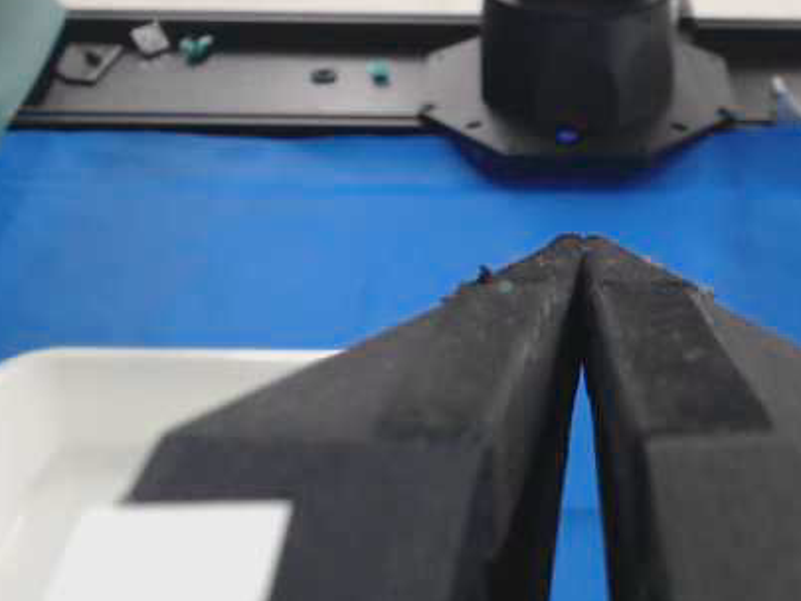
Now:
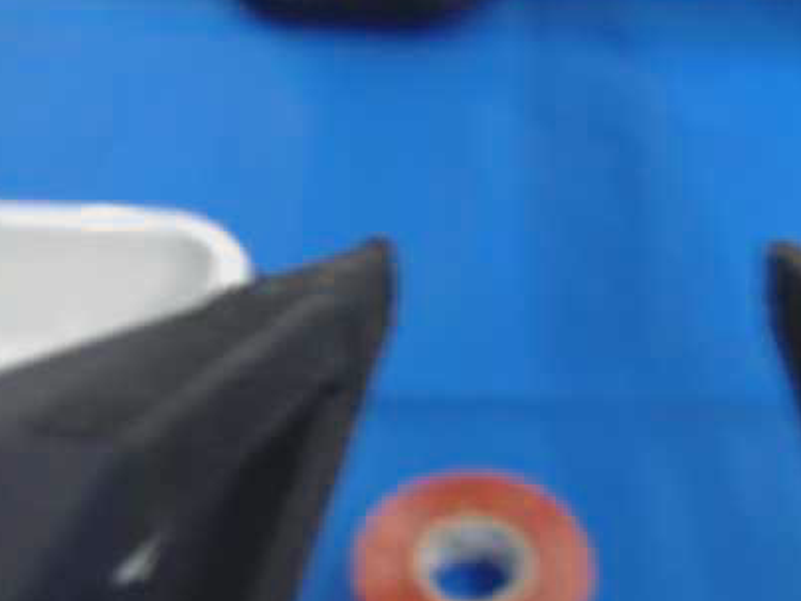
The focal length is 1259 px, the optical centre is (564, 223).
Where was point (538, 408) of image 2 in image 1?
hidden
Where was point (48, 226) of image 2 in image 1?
hidden
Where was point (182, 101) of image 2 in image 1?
[426, 253]
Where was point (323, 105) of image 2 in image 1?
hidden
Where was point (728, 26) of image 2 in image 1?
out of view
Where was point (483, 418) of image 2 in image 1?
hidden
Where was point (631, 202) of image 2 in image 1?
out of view
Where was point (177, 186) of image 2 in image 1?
hidden
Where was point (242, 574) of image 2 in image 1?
on the gripper
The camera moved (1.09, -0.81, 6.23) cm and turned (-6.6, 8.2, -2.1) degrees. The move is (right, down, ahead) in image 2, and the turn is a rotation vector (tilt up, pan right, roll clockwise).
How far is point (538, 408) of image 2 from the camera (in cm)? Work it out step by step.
Match in image 1: hidden, so can't triangulate
Estimated depth: about 48.7 cm
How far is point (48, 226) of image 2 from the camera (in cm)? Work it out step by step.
Match in image 1: hidden, so can't triangulate
Estimated depth: about 45.9 cm
